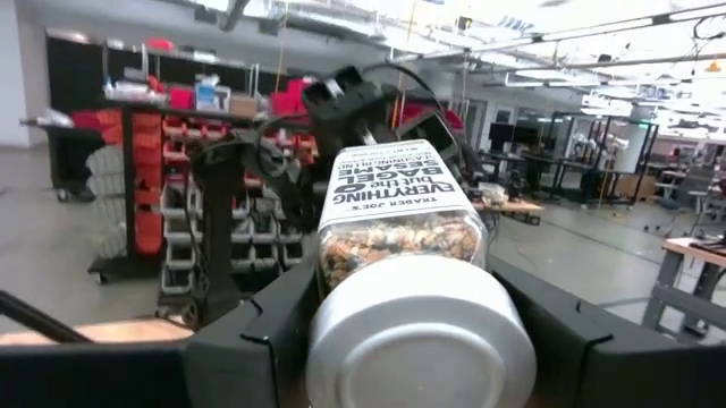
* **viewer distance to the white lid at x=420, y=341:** 7 centimeters
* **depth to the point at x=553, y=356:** 7 centimeters
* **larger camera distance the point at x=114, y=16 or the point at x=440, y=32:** The point at x=440, y=32
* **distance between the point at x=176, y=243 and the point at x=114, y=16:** 363 centimeters
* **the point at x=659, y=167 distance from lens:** 583 centimeters
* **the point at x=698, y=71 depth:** 546 centimeters
